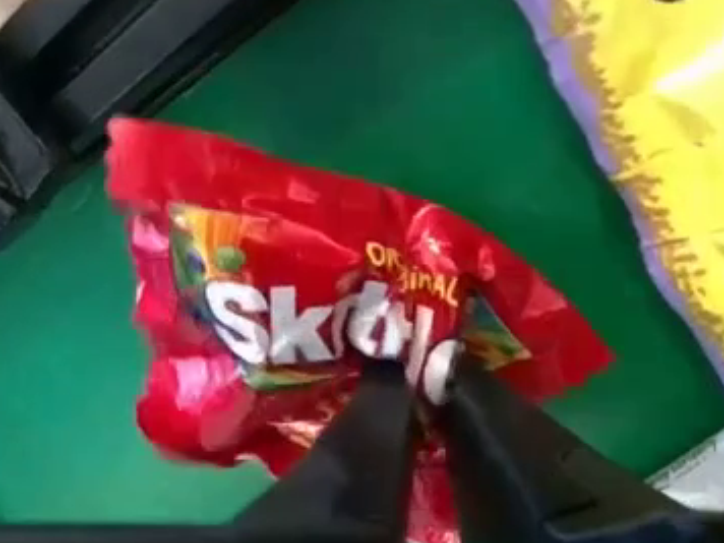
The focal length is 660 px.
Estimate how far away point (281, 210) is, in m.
0.09
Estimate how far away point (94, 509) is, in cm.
15.5
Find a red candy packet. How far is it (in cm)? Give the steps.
Location: (312, 271)
Endpoints: (140, 284), (583, 377)
Span in the image = sqrt((583 - 140)**2 + (377 - 284)**2) = 453 px
Actual span ~ 6.8 cm
Distance = focal length * actual span / span in the image = 660 * 6.8 / 453 = 9.9 cm
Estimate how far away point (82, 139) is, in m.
0.10
